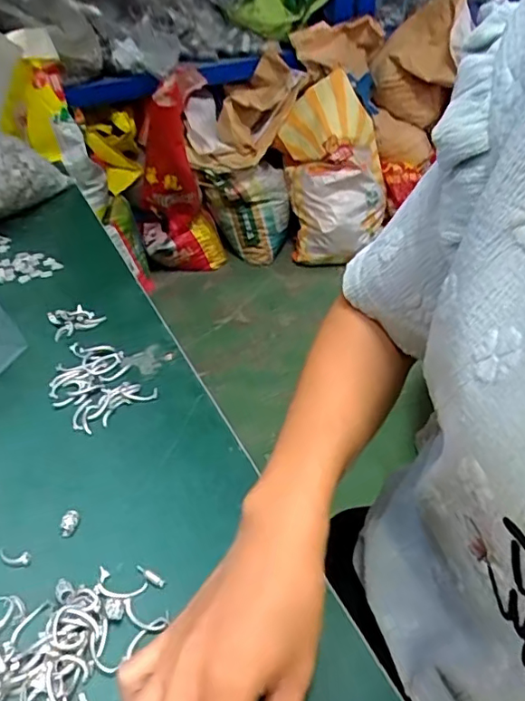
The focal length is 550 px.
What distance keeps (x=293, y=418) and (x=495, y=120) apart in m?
0.199

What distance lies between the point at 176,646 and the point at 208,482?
0.144m

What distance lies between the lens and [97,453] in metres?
0.412

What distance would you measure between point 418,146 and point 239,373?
1031 millimetres

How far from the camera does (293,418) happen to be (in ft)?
1.155

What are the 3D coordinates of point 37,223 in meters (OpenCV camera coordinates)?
(-0.277, -0.156, 0.677)

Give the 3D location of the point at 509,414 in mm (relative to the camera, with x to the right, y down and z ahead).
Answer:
(99, 26, 220)

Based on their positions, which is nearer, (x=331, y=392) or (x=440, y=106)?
(x=331, y=392)

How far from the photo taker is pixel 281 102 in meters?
1.857

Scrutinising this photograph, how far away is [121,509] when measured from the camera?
1.229 ft

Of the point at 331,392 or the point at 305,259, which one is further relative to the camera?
the point at 305,259

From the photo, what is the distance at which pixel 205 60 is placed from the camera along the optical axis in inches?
72.96

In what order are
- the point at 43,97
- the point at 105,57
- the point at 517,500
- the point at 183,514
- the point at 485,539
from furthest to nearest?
the point at 105,57
the point at 43,97
the point at 183,514
the point at 485,539
the point at 517,500

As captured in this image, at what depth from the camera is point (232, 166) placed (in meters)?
1.825

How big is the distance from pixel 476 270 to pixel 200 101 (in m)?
1.824

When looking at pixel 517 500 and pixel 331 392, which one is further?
pixel 331 392

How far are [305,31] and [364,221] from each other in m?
0.687

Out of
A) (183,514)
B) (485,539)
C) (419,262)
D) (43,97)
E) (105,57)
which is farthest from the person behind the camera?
(105,57)

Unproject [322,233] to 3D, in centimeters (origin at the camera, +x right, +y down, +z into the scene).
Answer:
(20.5, -39.8, 187.0)

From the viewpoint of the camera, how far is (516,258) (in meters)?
0.234

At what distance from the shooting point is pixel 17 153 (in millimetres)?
648

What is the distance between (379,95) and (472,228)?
1774 millimetres

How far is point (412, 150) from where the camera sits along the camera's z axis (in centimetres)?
189.2
